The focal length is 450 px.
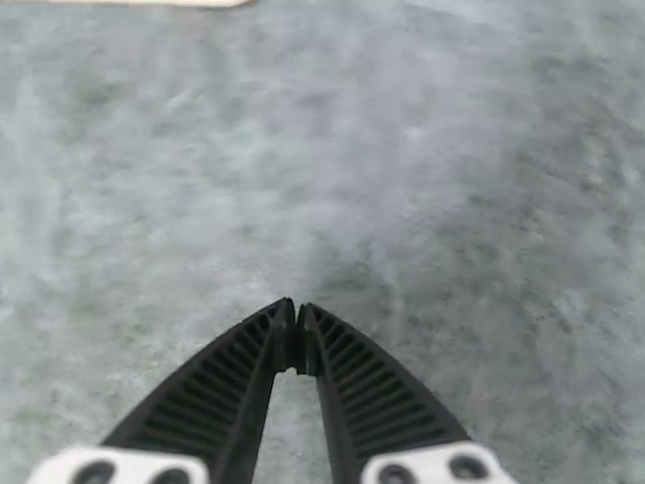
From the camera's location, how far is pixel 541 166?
0.478 ft

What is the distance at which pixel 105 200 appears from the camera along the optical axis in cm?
14.8

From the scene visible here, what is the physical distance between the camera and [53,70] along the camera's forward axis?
0.153 meters

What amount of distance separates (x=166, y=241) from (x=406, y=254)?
0.251 feet

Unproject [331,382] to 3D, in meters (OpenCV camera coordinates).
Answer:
(0.000, 0.030, 0.098)

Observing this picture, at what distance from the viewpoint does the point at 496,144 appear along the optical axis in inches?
5.77

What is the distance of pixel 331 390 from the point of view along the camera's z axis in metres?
0.096

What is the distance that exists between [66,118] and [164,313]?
0.073 m

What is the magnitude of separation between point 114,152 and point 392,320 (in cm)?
10.5

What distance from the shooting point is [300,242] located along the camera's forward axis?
0.474 ft

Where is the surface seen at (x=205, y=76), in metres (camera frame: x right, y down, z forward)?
(-0.042, -0.055, 0.152)

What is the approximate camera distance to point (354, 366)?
0.341 feet

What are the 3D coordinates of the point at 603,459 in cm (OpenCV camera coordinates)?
(8.0, 6.4, 13.5)

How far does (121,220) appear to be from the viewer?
0.481 ft

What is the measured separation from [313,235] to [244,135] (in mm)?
40

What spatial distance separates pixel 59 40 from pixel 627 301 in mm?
204

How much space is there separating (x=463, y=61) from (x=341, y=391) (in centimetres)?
11.4

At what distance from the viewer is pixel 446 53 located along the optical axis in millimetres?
150
